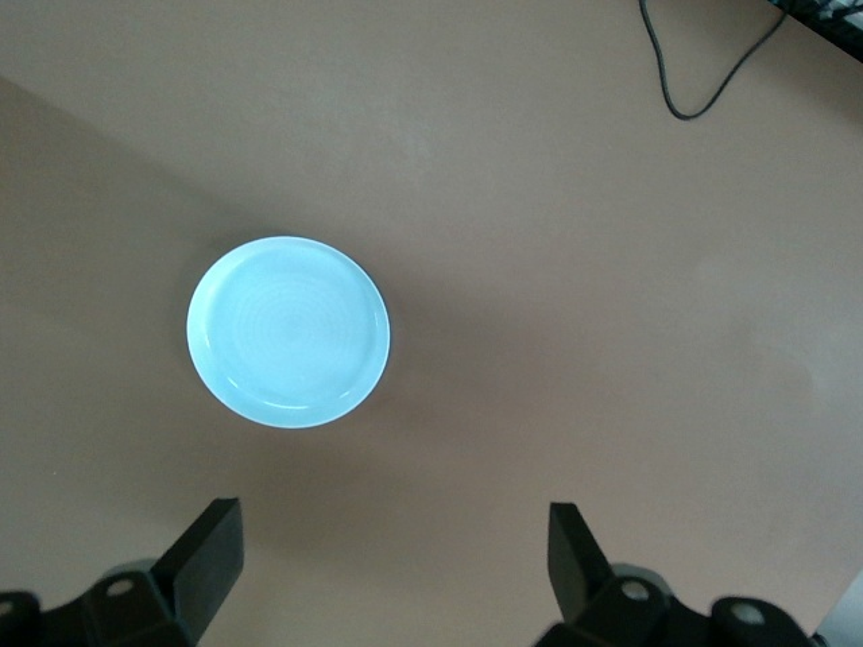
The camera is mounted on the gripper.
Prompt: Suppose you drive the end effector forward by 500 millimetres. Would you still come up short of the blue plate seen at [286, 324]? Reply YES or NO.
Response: NO

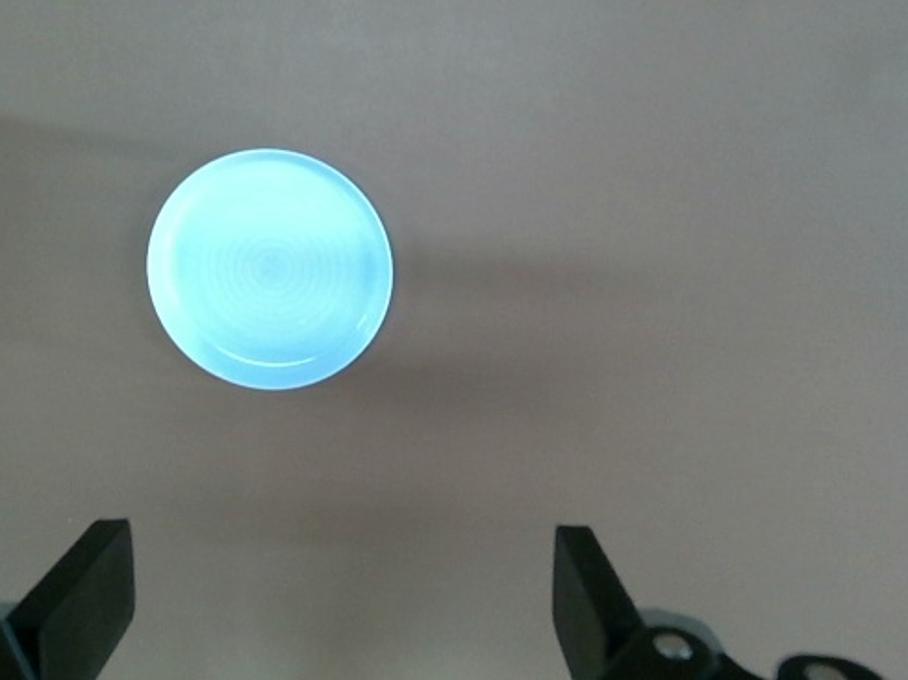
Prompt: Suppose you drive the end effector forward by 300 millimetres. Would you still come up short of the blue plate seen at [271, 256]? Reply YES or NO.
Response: YES

